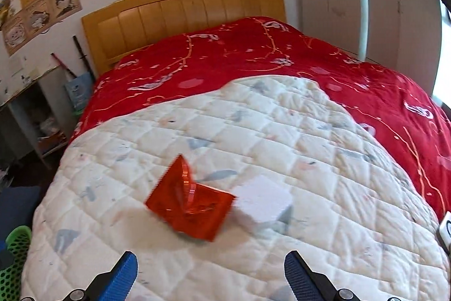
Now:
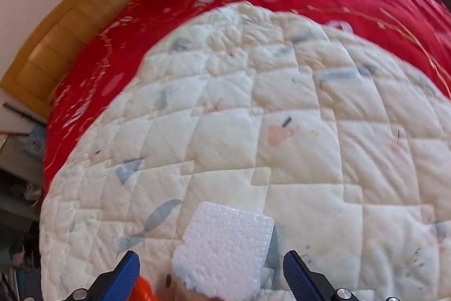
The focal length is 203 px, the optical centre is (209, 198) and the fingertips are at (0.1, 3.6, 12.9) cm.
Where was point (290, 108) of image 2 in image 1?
[316, 158]
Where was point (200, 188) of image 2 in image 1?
[253, 172]
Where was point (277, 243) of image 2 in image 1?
[291, 210]
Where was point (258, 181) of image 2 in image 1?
[287, 182]
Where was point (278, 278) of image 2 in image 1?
[287, 229]
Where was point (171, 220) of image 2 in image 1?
[227, 180]
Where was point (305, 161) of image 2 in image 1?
[316, 183]
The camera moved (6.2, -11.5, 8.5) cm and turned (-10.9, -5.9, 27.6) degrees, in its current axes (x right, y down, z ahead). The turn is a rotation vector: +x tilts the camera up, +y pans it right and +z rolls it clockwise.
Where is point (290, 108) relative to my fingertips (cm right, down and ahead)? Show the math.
Same point in image 1: (316, 158)
Lens distortion: too large to triangulate
Estimated depth ~ 17.8 cm
Right of the camera ~ 8.2 cm
Down from the camera ~ -9.1 cm
Offset = (right, down, depth) - fingertips = (8.2, -9.1, 17.8) - (0.1, 3.6, 12.9) = (8.1, -12.7, 4.9) cm
Is that point where the fingertips would close? no
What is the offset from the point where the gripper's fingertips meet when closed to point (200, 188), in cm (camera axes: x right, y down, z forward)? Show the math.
Same point in image 1: (253, 172)
Lens distortion: small
With the camera's turn undone = (253, 172) rotated by (10.9, 5.9, -27.6) degrees = (249, 107)
Parallax in y = 107 - 188 = -81 px
Pixels from centre = 107 - 198 = -91 px
Depth = (focal length * move down - pixels from centre * move ahead) / parallax = (203 * (-11.5) - (-91) * 8.5) / (-81) = (-2334.5 - (-773.5)) / (-81) = -1561 / (-81) = 19.3 cm
Right of the camera = (x - centre x) * depth / focal length = (200 - 209) * 19.3 / 203 = -0.9 cm
Down from the camera = (y - centre y) * depth / focal length = (188 - 198) * 19.3 / 203 = -1.0 cm
Offset = (right, down, depth) - fingertips = (-0.9, -1.0, 19.3) - (0.1, 3.6, 12.9) = (-1.0, -4.6, 6.4) cm
Is that point where the fingertips would close? no
